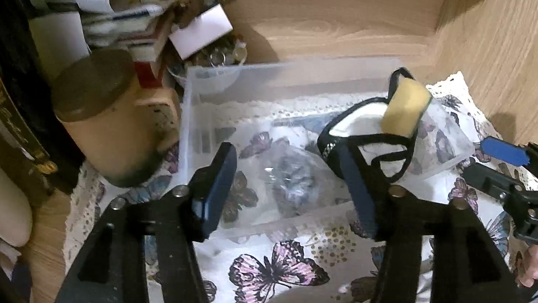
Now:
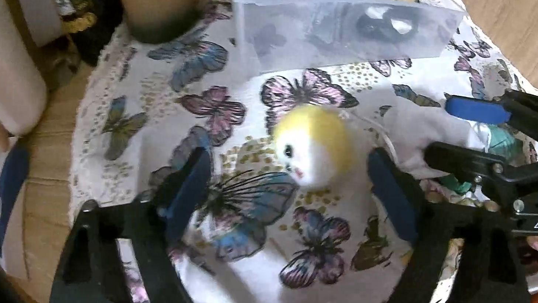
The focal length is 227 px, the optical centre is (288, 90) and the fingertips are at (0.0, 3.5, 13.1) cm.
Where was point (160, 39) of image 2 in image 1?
[125, 185]
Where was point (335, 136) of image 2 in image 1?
out of view
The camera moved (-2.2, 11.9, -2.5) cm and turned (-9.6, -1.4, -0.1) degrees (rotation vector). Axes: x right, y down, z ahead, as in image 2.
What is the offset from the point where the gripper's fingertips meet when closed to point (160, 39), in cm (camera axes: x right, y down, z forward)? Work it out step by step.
Match in image 1: (125, 185)
Lens distortion: too large to triangulate
Depth ≈ 21.1 cm
Right of the camera ≈ -13.8 cm
Down from the camera ≈ -5.4 cm
Offset = (right, down, depth) - fingertips = (-13.8, -5.4, 21.1) - (0.0, 3.5, 13.1) = (-13.8, -8.9, 8.0) cm
Would the fingertips close on that exact spot? no
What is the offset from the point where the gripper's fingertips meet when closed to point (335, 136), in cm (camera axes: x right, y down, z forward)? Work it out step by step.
Match in image 1: out of view, so can't triangulate
Depth ≈ 11.4 cm
Right of the camera = (x - centre x) * depth / focal length = (335 - 288) * 11.4 / 227 = 2.4 cm
Down from the camera = (y - centre y) * depth / focal length = (136 - 90) * 11.4 / 227 = 2.3 cm
Offset = (right, down, depth) - fingertips = (2.4, 2.3, 11.4) - (0.0, 3.5, 13.1) = (2.4, -1.2, -1.7) cm
Would the fingertips close on that exact spot? maybe
